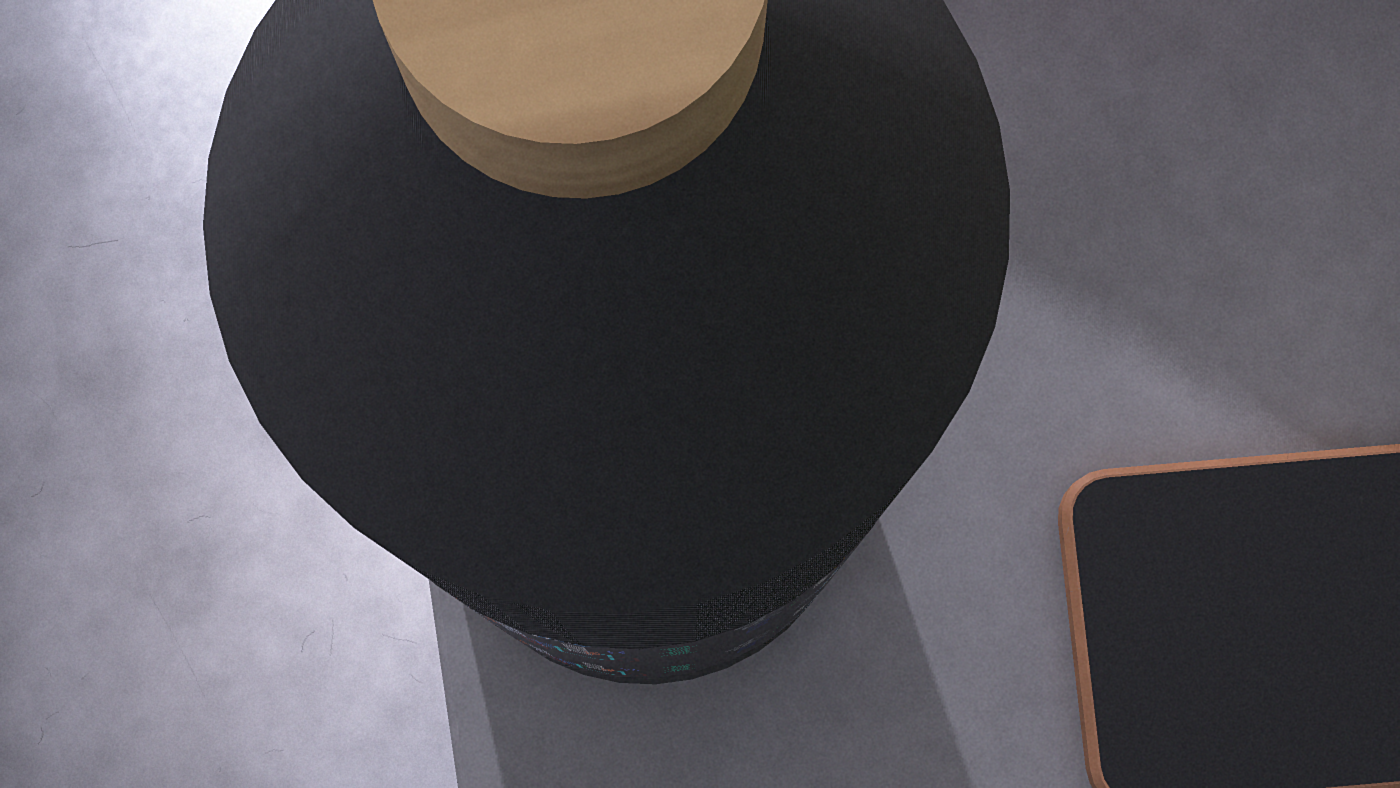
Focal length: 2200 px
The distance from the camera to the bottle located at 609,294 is 19.2 cm.
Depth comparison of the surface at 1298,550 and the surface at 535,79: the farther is the surface at 1298,550.
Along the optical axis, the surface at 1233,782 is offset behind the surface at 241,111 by 21.9 cm.
